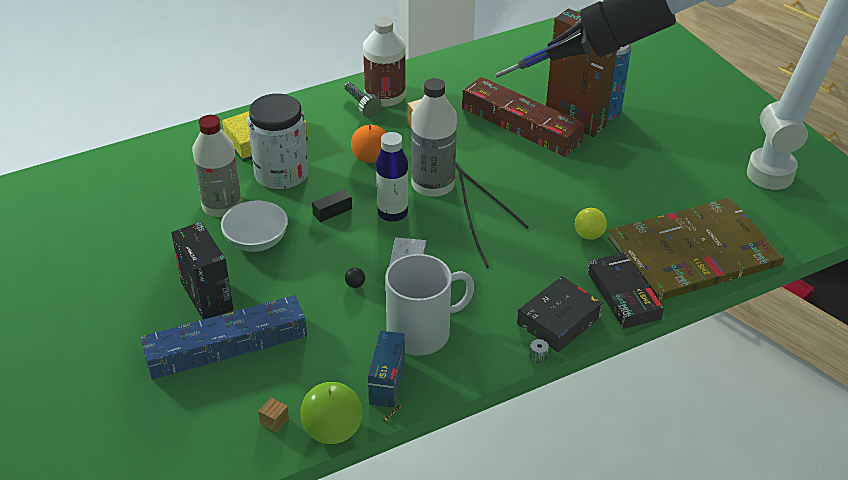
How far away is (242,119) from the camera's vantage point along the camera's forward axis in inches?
70.42

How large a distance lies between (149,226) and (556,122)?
2.122 ft

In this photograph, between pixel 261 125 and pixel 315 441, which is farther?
pixel 261 125

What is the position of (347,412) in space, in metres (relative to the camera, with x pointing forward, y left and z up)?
(1.332, 0.090, -0.203)

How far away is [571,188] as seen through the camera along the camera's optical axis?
1.73 metres

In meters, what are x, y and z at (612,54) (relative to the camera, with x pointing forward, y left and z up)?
(1.735, -0.289, 0.285)

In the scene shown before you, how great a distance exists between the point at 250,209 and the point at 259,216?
0.65 inches

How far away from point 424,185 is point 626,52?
15.20 inches

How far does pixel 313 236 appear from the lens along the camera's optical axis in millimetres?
1642

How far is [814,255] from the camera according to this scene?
162.0 cm

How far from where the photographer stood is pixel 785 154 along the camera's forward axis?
5.560 feet

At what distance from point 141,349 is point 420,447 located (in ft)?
3.24

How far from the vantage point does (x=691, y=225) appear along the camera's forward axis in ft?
5.39

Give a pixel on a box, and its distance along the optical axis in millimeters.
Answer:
(523, 116), 1796 millimeters

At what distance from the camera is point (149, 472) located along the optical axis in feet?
4.39

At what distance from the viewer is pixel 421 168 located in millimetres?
1680

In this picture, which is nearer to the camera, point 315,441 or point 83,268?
point 315,441

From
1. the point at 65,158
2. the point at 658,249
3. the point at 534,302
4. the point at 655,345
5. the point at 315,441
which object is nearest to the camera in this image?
the point at 315,441

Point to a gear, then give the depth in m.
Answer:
[538, 351], 1.454 m
